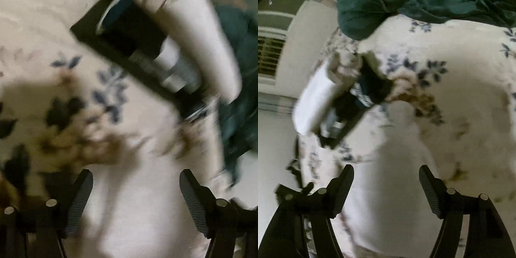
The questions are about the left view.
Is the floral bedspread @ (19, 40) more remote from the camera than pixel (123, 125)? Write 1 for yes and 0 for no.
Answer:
0
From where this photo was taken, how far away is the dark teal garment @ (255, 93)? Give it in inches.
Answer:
I'd estimate 22.3in.
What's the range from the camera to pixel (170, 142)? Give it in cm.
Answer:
Roughly 31.3cm.
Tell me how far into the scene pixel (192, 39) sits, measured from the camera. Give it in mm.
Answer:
It's 183mm away.
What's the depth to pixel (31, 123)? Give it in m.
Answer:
Its depth is about 0.146m.
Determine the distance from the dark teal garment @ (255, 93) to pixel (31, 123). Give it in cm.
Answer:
approx 84.8cm
